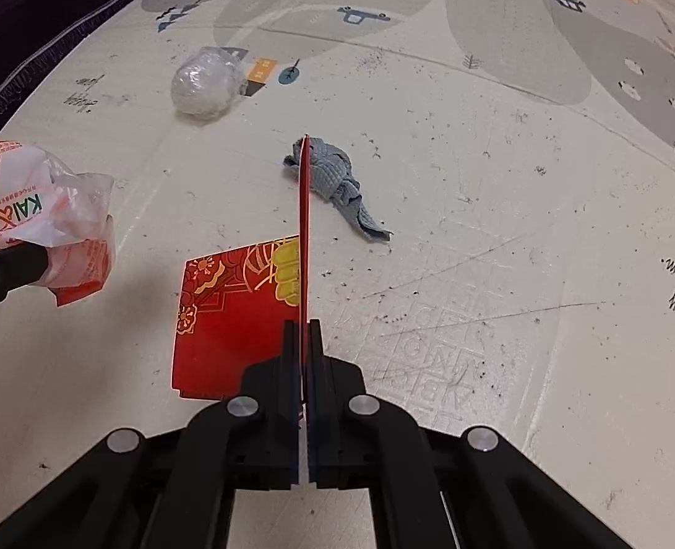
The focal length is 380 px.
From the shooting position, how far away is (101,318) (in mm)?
287

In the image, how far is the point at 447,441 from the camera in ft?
0.25

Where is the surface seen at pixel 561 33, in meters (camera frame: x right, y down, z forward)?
(0.361, -0.355, 0.424)

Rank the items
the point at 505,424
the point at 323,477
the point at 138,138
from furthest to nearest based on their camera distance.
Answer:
the point at 138,138 > the point at 505,424 > the point at 323,477

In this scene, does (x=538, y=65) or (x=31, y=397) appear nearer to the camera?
(x=31, y=397)

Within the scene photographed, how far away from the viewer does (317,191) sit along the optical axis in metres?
0.32

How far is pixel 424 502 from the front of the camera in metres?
0.06

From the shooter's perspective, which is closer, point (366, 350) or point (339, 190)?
point (366, 350)

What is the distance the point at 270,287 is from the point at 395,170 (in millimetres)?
196

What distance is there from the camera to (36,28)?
0.40 meters

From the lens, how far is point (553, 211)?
0.31 metres

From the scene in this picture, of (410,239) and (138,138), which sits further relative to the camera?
(138,138)

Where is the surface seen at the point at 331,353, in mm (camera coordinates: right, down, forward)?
(-4, 59, 279)

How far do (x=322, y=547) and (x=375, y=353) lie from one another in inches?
6.13

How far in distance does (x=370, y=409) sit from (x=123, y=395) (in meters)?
0.27

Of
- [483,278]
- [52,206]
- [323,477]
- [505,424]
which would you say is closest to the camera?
[323,477]

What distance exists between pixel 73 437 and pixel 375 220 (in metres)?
0.33

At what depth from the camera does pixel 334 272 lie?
0.988ft

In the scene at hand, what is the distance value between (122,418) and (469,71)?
19.43 inches

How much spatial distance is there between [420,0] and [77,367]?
62.2cm

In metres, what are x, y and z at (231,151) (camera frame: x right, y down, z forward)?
(-0.102, -0.118, 0.344)

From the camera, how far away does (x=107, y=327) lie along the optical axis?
0.935 feet

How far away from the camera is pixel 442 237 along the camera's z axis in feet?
1.01
